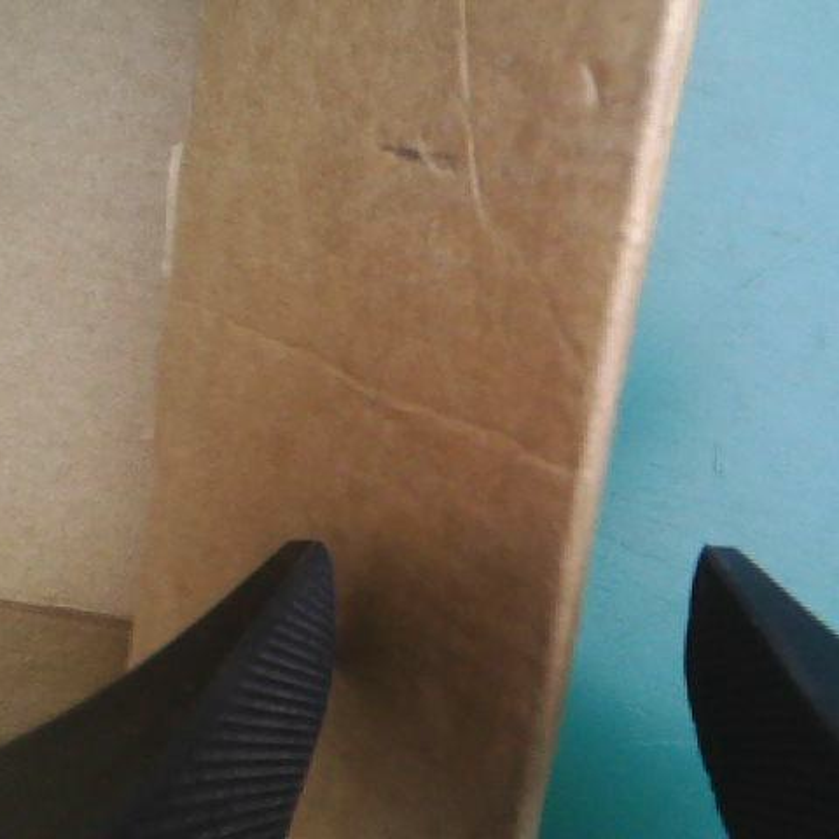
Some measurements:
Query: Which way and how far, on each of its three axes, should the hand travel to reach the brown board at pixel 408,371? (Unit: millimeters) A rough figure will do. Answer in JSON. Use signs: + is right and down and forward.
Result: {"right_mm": -14, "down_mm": -32, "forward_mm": 10}
